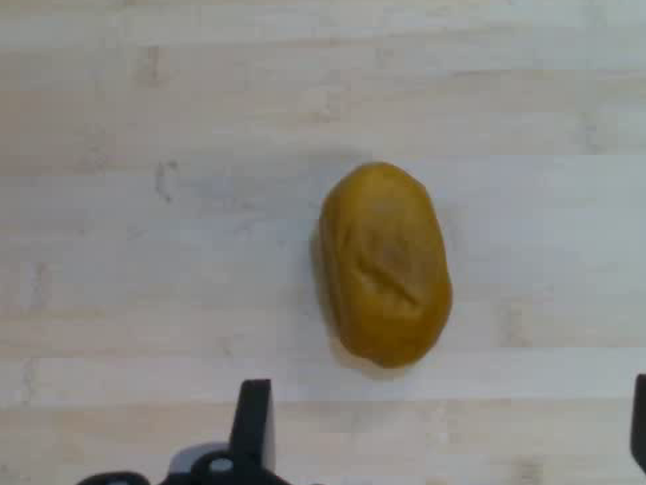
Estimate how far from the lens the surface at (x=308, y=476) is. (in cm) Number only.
37.2
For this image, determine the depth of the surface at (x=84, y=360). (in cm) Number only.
39.8
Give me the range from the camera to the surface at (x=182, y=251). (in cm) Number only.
41.4
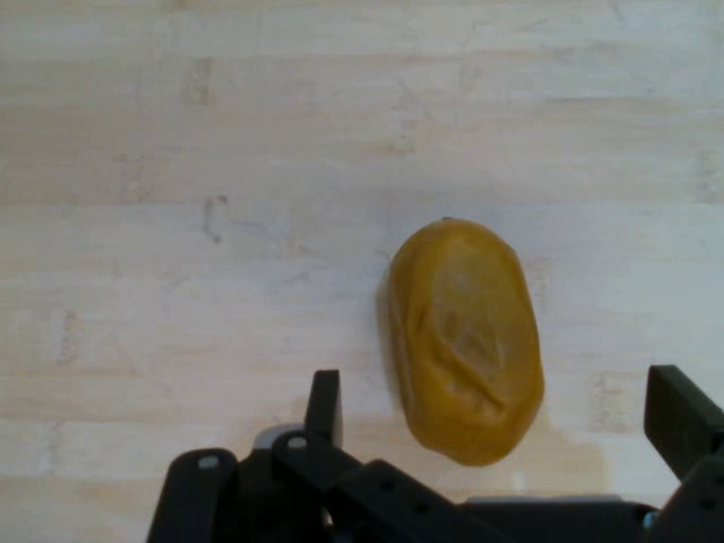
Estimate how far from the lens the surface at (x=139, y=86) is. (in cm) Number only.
34.4
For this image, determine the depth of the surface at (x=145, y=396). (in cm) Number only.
31.0
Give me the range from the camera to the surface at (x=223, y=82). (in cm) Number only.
34.0
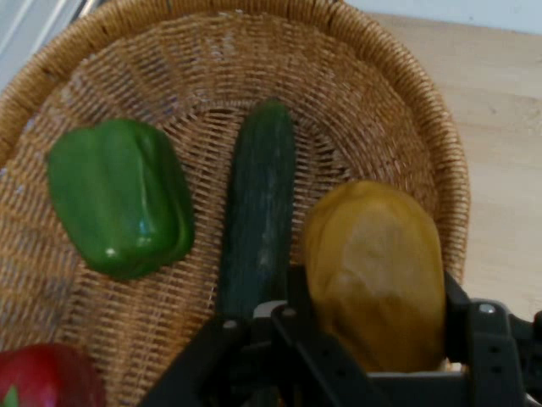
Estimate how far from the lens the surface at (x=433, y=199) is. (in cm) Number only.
25.4
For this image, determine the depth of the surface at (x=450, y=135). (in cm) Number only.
25.0
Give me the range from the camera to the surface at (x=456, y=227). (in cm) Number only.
23.4
